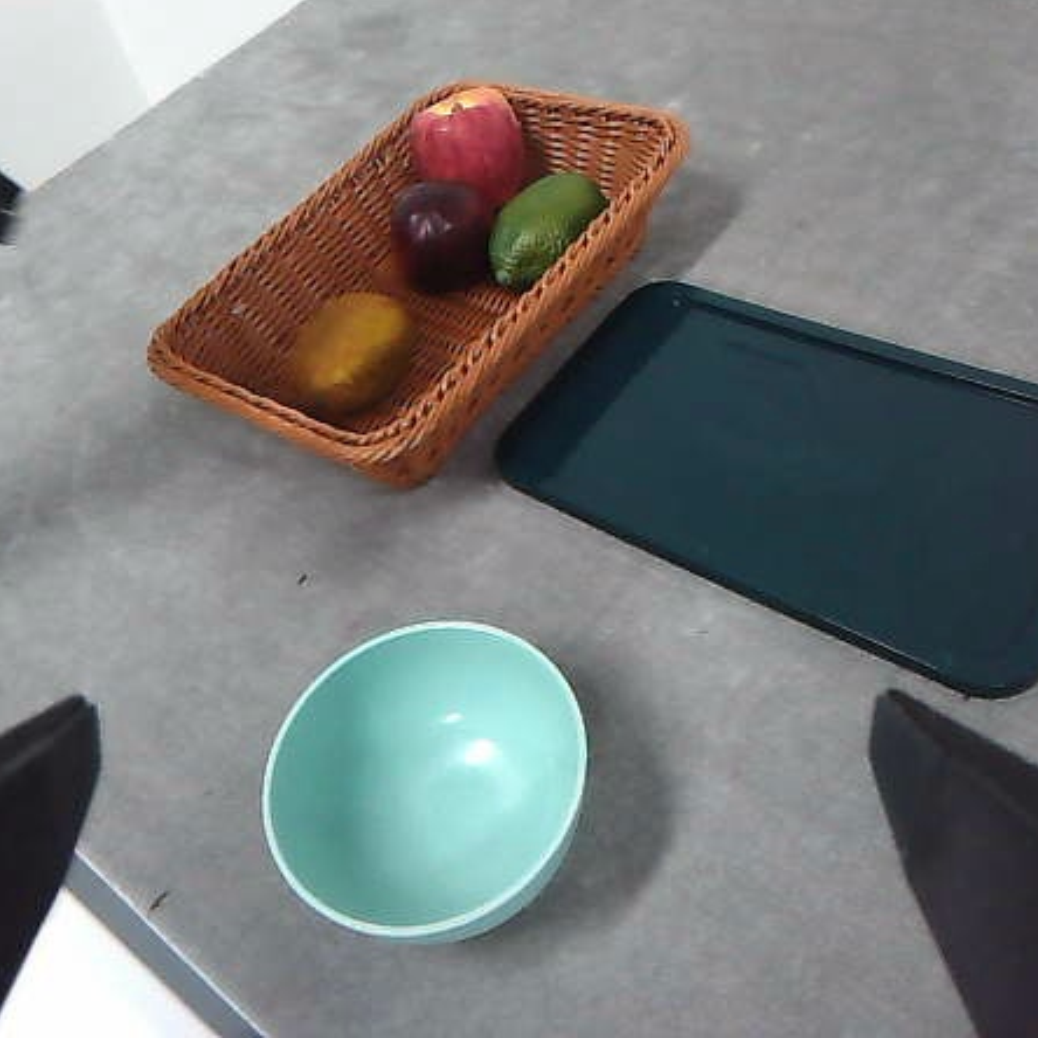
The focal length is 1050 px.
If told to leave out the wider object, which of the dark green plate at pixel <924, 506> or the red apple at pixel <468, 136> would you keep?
the red apple
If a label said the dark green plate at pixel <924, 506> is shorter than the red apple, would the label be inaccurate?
yes
